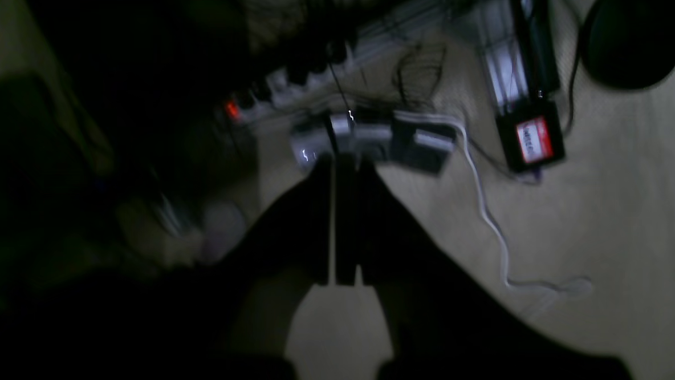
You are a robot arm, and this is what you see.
camera to the spot at pixel (476, 109) longer than camera to the spot at pixel (561, 318)? Write 1 for yes and 0 for no.
Answer:
0
dist the spot at pixel (561, 318) to the spot at pixel (135, 257)? Reply in plain English.
Answer:
Straight-line distance, the spot at pixel (561, 318) to the spot at pixel (135, 257): 1240mm.
More than 310mm between the camera and the spot at pixel (13, 31)? Write 1 for yes and 0 for no.
Answer:
1
the depth at the spot at pixel (595, 231)? Tell me briefly.
Answer:
The spot at pixel (595, 231) sits 731mm from the camera.
The spot at pixel (535, 131) to the spot at pixel (595, 231), how far? Answer in a sentence.
Answer:
The spot at pixel (535, 131) and the spot at pixel (595, 231) sit about 343mm from each other.
The spot at pixel (135, 257) vs the spot at pixel (535, 131), which is nearer the lens? Answer in a sentence.
Answer:
In the depth comparison of the spot at pixel (135, 257) and the spot at pixel (535, 131), the closer one is the spot at pixel (535, 131).
Is the spot at pixel (38, 112) out past 500mm from the camera? Write 1 for yes and 0 for no.
Answer:
1
Measure the straight-line distance from the spot at pixel (38, 112) to the spot at pixel (476, 109). Answer in a sentence.
Answer:
Measured in 3D, the distance from the spot at pixel (38, 112) to the spot at pixel (476, 109) is 1099mm.
